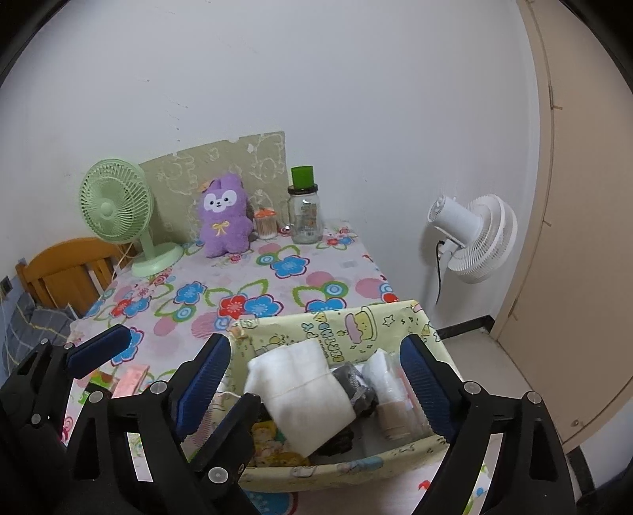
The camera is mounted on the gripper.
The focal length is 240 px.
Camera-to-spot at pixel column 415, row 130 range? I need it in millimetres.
607

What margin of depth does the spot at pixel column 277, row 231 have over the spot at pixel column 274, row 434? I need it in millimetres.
511

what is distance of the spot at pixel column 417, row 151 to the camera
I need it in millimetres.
644

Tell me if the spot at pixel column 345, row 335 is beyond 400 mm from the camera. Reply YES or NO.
NO

